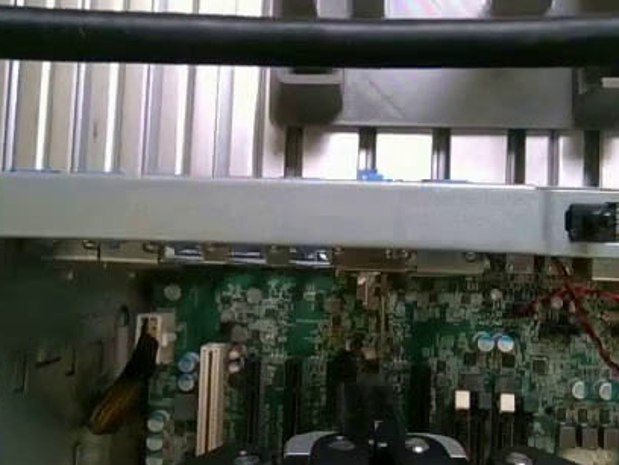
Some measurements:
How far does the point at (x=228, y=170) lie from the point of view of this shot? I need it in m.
Approx. 0.326 meters.

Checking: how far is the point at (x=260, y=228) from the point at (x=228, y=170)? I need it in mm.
Approx. 183 millimeters.

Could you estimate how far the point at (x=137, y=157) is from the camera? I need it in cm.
Approx. 33.1 centimeters.

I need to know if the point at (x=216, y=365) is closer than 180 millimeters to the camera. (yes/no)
No.

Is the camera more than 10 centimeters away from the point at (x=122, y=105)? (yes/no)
Yes.

